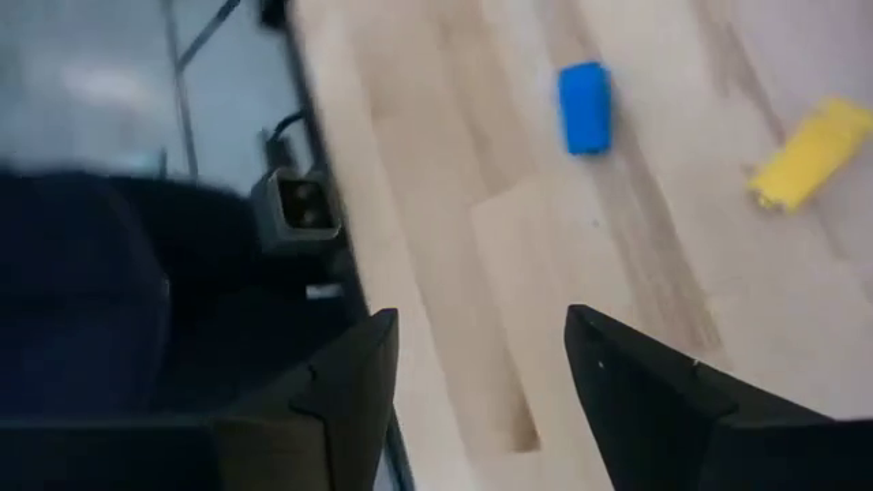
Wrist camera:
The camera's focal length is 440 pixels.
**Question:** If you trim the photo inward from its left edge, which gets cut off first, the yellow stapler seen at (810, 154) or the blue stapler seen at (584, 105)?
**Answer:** the blue stapler

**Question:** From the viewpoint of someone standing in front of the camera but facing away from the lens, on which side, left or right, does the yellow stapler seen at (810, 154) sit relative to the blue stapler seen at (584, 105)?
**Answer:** right

